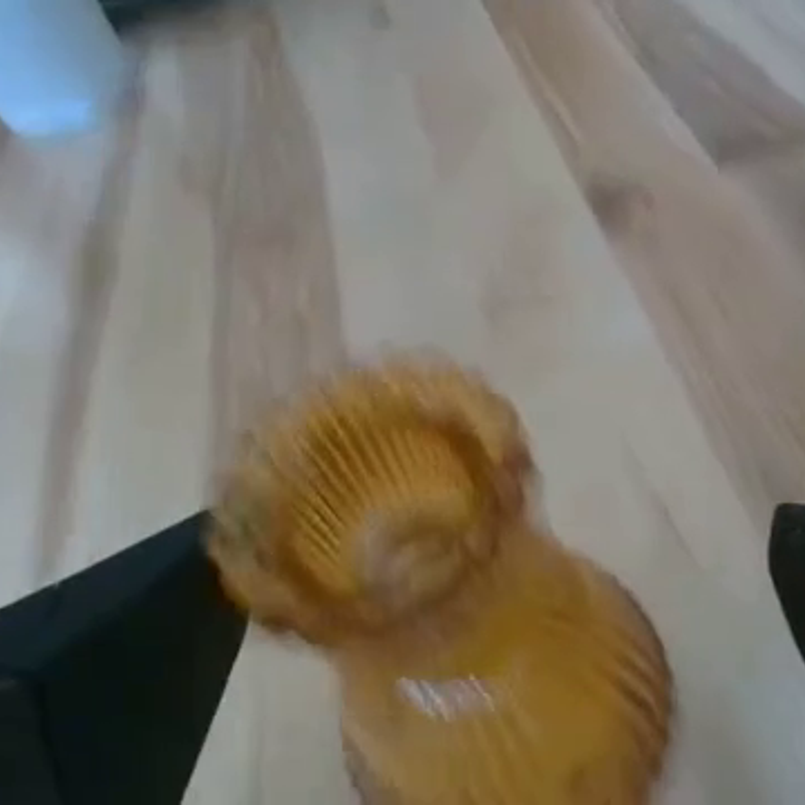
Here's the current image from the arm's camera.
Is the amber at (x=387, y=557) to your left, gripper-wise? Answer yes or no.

Yes.

